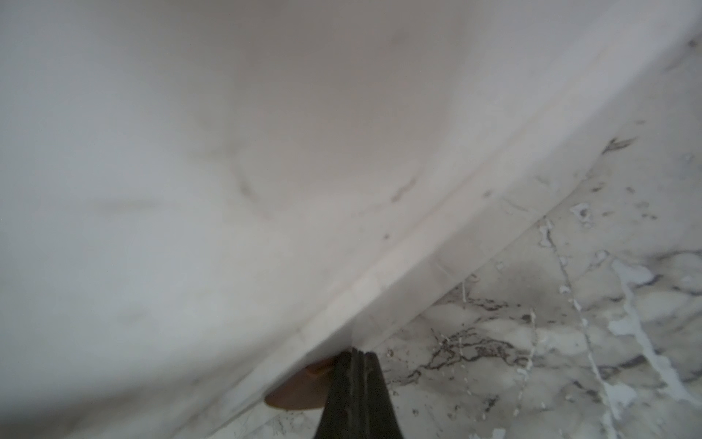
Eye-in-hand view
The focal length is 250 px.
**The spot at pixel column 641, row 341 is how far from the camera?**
85 millimetres

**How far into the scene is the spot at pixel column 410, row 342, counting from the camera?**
117 millimetres

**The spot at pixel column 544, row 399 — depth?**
93 millimetres

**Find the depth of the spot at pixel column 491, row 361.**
103 millimetres

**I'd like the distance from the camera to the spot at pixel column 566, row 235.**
100 millimetres

